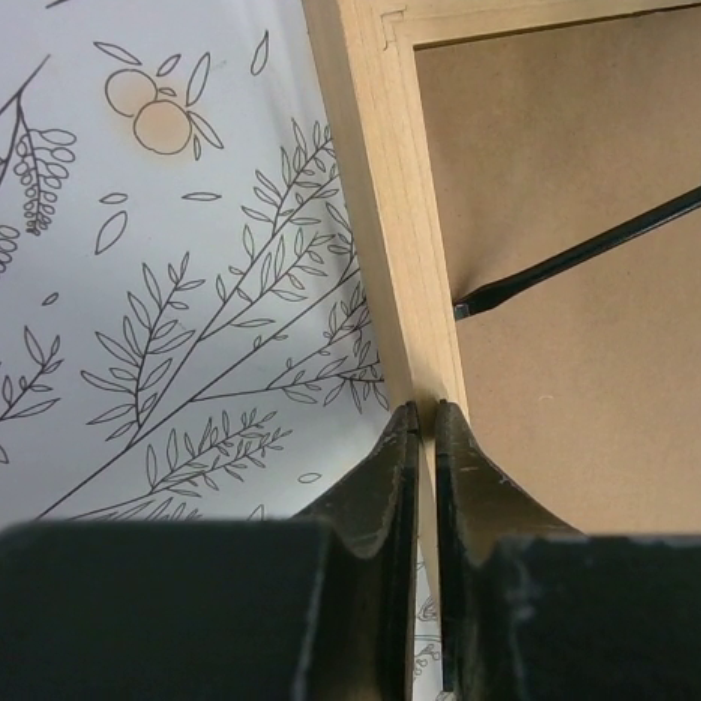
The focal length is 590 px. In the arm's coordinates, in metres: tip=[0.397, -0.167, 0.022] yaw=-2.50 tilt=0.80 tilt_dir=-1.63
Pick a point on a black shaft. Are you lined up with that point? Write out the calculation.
Black shaft: pixel (488, 296)
Spot straight below the gripper: (402, 404)
Offset right in the image ≈ 0.019 m
Offset up in the image ≈ 0.029 m
Image right, in the arm's axes = (cos(yaw), sin(yaw)) = (cos(-2.50), sin(-2.50)) = (-0.801, -0.598)
Image up, in the arm's axes = (-sin(yaw), cos(yaw)) = (0.598, -0.801)
Move = offset right · image right + offset up · image up = 0.019 · (-0.801, -0.598) + 0.029 · (0.598, -0.801) = (0.002, -0.035) m
New position = tip + move = (0.397, -0.167) + (0.002, -0.035) = (0.399, -0.202) m
Distance to move = √(0.002² + (-0.035)²) = 0.035 m
Lined up (within 0.02 m)? 0.035 ≥ 0.02, so no
